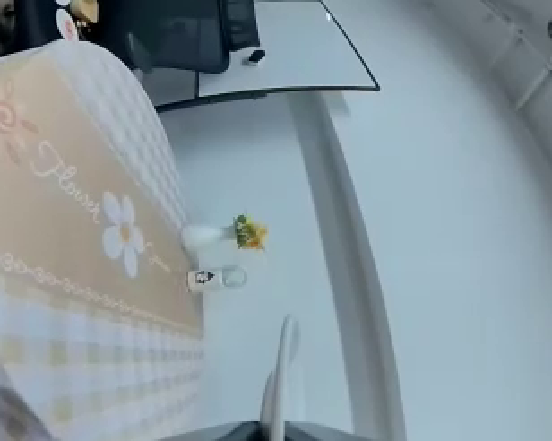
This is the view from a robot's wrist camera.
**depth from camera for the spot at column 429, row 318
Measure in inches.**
Roughly 36 in

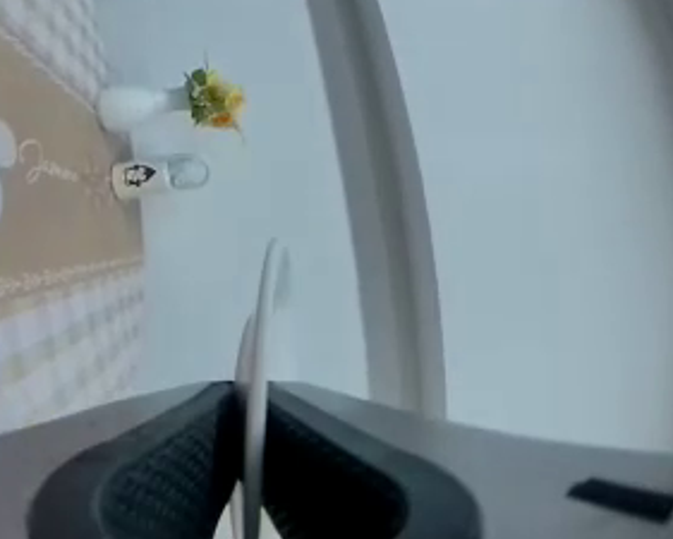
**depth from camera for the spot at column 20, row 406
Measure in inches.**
Roughly 11 in

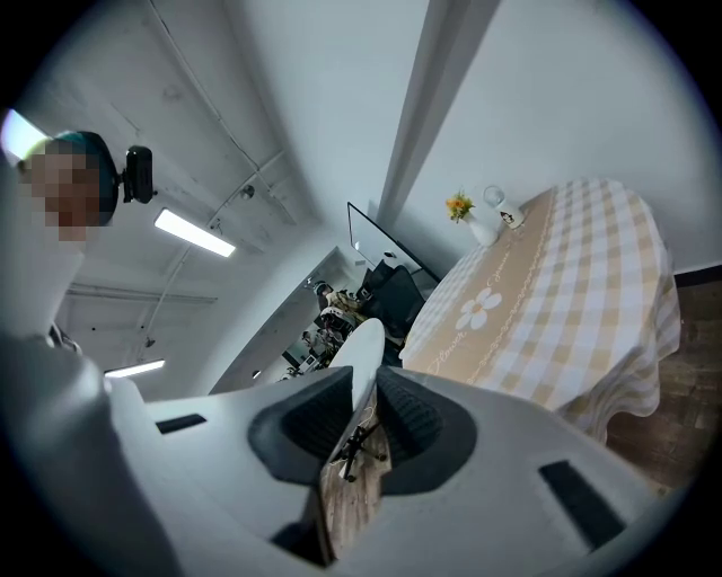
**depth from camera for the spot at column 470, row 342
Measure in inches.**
Roughly 16 in

